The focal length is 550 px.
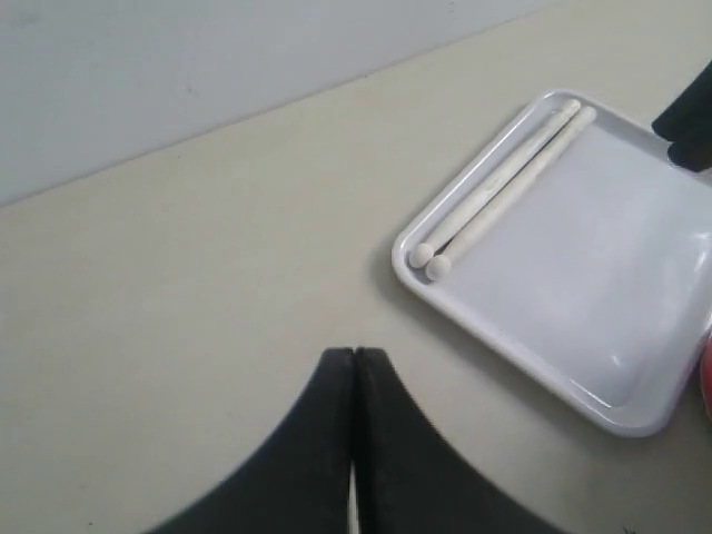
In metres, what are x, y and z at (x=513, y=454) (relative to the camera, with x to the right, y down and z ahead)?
(0.091, 0.121, 0.314)

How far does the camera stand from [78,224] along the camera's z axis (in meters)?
0.383

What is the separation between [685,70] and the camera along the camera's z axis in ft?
1.747

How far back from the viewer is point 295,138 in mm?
446

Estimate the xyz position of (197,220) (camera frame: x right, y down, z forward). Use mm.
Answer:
(-111, -15, 391)

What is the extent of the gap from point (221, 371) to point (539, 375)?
0.191m

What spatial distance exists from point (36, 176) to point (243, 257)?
0.159 meters

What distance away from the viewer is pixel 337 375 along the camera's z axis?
0.101 m

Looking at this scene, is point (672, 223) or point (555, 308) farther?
point (672, 223)

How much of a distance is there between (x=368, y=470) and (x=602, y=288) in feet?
1.128

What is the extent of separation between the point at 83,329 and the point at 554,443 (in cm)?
28.9

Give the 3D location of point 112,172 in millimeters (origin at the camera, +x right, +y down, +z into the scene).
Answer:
(-179, -52, 411)

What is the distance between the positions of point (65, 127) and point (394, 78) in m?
0.273

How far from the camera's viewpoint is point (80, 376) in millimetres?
322

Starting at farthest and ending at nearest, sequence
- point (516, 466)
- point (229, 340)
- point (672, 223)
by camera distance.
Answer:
point (672, 223) → point (229, 340) → point (516, 466)

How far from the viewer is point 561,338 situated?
14.02 inches

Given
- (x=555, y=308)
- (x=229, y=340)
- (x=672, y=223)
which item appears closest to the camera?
(x=229, y=340)

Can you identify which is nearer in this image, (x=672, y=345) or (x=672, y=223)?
(x=672, y=345)

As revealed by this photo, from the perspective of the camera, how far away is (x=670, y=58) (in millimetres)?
543

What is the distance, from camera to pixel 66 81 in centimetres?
35.2

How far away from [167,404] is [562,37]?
493 mm

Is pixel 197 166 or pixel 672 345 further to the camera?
pixel 197 166

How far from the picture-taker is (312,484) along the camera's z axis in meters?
0.068
